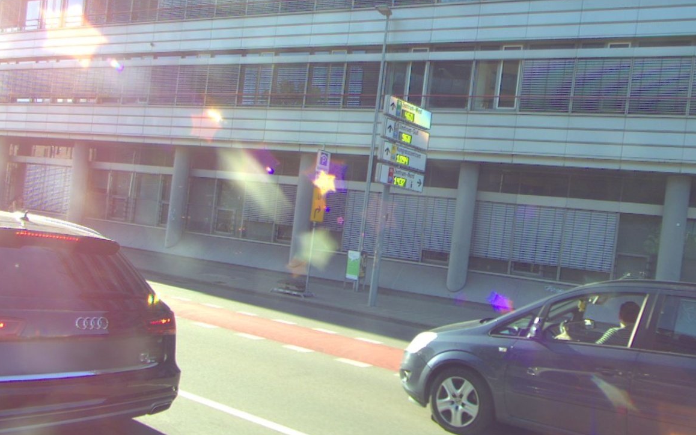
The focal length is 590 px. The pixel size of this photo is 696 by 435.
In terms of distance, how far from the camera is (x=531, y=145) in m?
17.1

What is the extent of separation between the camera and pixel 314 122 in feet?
67.8

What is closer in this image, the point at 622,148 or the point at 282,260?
the point at 622,148

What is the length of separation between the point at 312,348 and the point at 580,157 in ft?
35.4

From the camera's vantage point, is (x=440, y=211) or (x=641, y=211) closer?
(x=641, y=211)

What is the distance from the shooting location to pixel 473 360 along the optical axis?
5.26 meters

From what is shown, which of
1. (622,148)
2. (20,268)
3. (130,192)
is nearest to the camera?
(20,268)

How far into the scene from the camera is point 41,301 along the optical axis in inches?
127

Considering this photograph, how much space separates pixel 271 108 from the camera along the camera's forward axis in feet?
71.8

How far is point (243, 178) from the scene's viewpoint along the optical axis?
76.4 feet

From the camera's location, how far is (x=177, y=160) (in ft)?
79.4

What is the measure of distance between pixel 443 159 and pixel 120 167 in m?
15.2

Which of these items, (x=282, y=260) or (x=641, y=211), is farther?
(x=282, y=260)

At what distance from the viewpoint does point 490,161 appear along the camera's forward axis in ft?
58.2

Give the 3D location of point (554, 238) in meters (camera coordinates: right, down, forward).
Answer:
(6.29, 0.61, 17.65)

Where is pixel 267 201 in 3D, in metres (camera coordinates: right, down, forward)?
(-3.03, -0.55, 22.85)

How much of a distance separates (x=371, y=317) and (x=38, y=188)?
71.7ft

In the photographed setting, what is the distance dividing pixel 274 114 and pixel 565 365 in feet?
58.7

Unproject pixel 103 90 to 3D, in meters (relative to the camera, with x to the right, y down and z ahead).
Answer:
(-10.23, -5.10, 26.00)

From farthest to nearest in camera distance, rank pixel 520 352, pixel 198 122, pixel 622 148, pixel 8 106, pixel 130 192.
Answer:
pixel 8 106 → pixel 130 192 → pixel 198 122 → pixel 622 148 → pixel 520 352

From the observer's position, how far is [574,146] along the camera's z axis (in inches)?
650

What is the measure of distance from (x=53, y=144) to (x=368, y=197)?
1804cm

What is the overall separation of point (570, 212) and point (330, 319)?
340 inches
